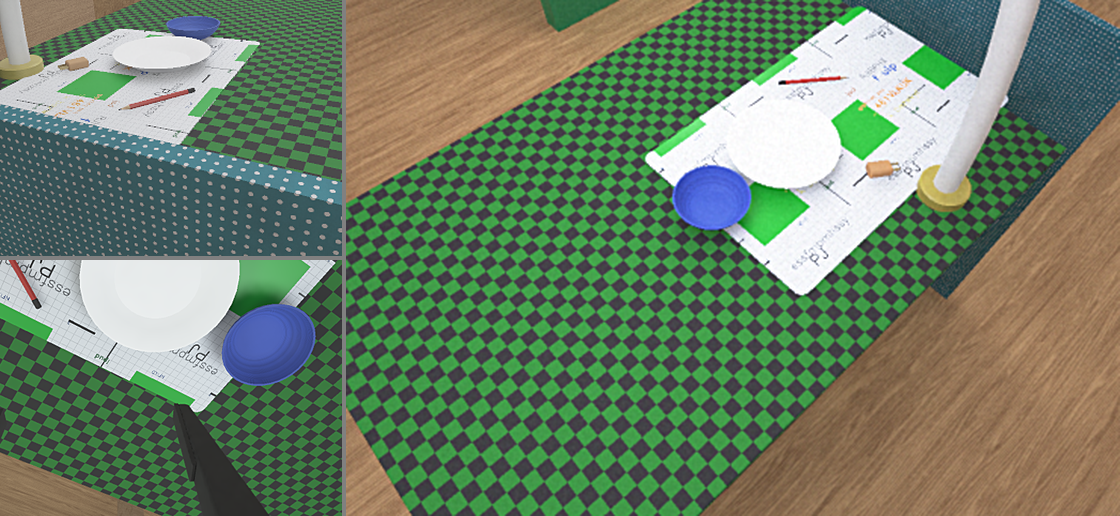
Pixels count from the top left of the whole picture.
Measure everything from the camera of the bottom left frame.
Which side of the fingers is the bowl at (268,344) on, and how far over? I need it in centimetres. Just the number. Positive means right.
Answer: 24.6
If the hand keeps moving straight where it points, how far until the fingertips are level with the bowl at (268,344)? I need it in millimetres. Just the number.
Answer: 305
